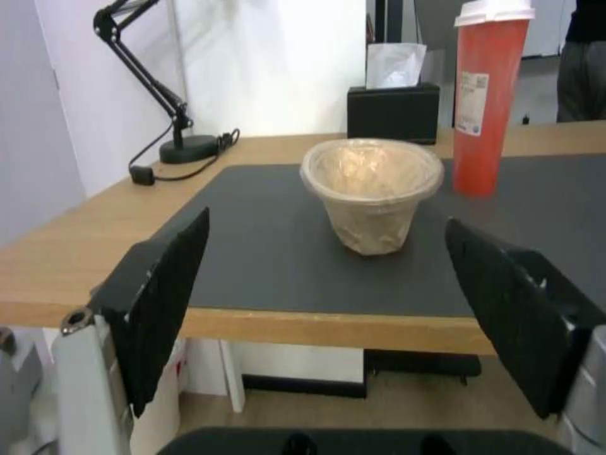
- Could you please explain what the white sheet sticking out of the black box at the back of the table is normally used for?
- It looks like a tissue, which is normally used for wiping hands, faces or small spills.
- Given 20 inches, is the point at column 521, row 418 nearer the camera than that? Reply YES or NO.
- NO
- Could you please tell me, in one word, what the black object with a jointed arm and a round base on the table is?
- Lamp
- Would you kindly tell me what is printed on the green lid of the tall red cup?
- The lid is white, not green.
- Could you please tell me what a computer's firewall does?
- A firewall monitors network traffic and blocks connections that aren't allowed by its rules.
